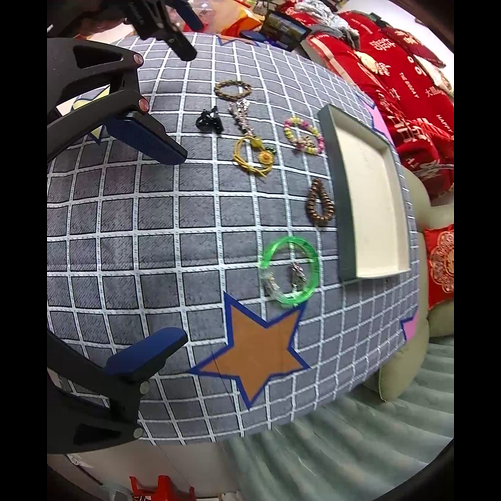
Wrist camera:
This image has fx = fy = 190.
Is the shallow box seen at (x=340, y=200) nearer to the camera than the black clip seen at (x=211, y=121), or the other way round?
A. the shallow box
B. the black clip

B.

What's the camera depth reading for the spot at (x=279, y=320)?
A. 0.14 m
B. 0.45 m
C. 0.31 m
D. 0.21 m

D.

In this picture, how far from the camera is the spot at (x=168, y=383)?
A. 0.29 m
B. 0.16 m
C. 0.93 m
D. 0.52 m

B.

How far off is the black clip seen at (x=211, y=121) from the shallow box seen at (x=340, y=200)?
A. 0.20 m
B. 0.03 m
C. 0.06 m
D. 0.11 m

A.

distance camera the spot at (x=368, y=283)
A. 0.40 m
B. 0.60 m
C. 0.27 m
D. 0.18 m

C.

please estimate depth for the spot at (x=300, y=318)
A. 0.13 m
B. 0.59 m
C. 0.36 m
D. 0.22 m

D.

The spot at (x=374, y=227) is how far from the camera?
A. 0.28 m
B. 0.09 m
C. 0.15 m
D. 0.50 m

A.

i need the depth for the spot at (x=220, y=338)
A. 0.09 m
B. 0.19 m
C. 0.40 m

B.

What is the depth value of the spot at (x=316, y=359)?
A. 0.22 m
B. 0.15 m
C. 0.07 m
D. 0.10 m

A.

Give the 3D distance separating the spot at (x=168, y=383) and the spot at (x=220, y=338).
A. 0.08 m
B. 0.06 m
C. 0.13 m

A.

